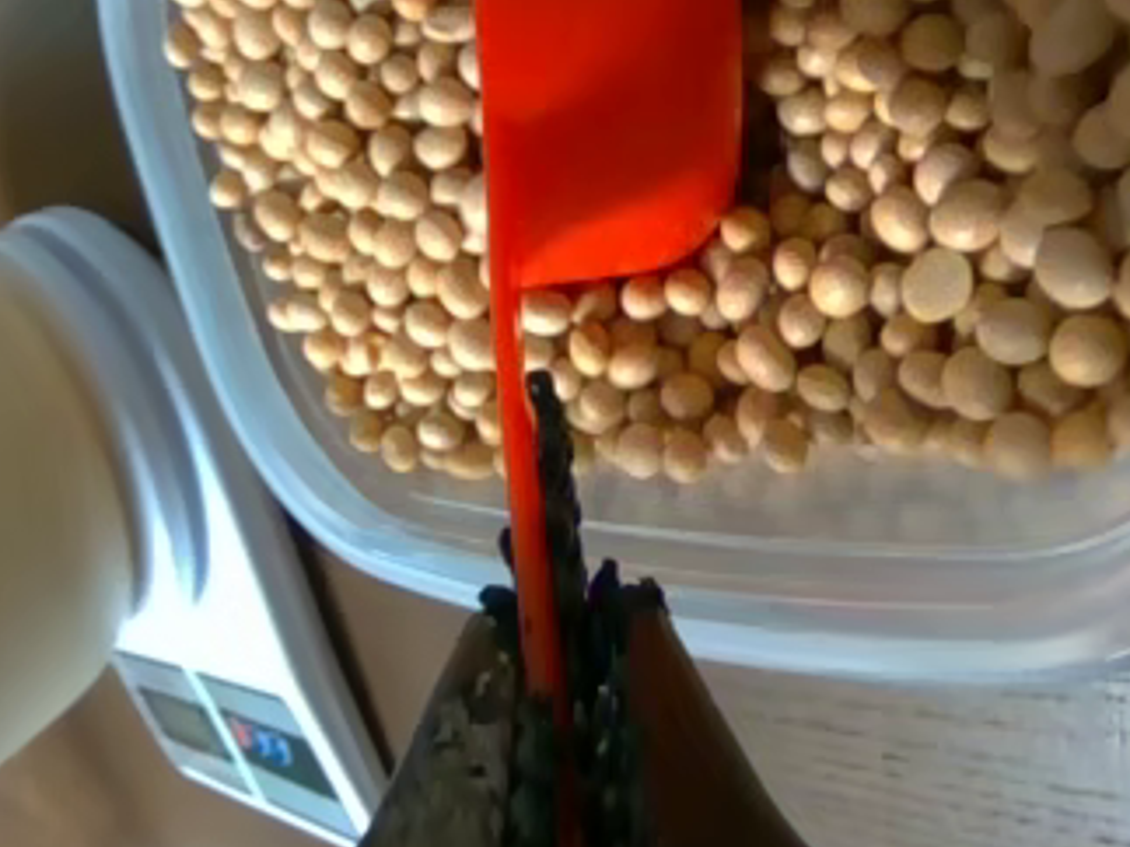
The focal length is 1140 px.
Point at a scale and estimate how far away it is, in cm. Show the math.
Location: (222, 659)
Edge pixels: (47, 211), (291, 822)
Apparent size = √((291 - 47)² + (822 - 211)²) = 658 px
Physical size ≈ 21.8 cm
Distance from the camera = focal length · physical size / apparent size = 1140 · 21.8 / 658 = 37.8 cm
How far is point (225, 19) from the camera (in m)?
0.162
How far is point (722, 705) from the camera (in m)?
0.232
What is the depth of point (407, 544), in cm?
16.2
